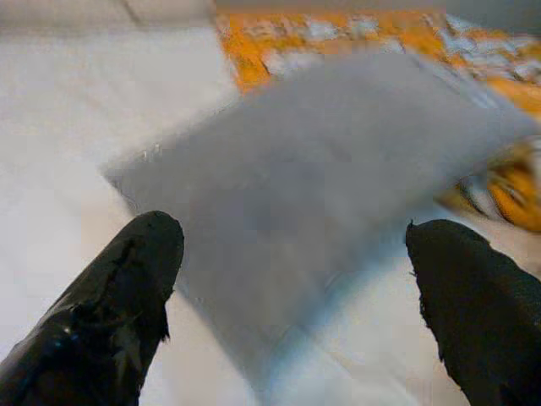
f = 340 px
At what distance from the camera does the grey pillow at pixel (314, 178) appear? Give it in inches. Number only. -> 9.7
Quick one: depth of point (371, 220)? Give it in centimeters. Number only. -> 25.5
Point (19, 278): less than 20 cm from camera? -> Nope.
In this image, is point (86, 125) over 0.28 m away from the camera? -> Yep.
